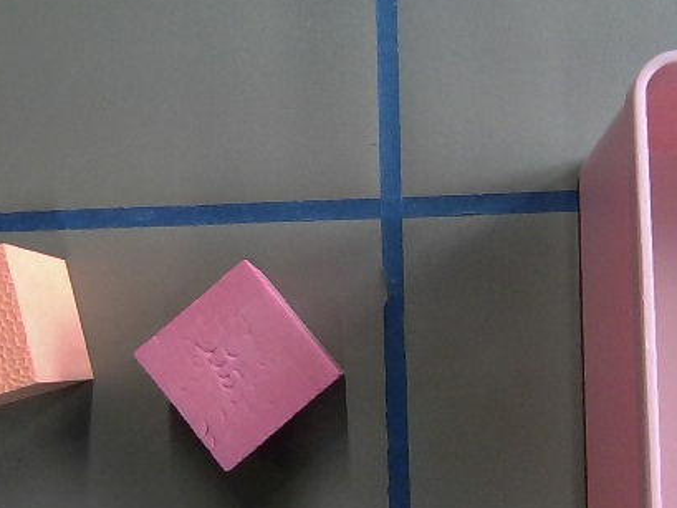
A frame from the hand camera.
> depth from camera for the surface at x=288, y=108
approximately 15 inches
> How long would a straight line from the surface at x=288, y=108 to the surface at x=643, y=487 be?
approximately 9 inches
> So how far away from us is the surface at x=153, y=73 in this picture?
approximately 15 inches
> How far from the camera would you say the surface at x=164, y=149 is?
approximately 15 inches
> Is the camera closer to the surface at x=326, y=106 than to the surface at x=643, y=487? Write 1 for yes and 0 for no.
0
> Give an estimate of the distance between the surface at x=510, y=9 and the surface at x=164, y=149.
approximately 7 inches
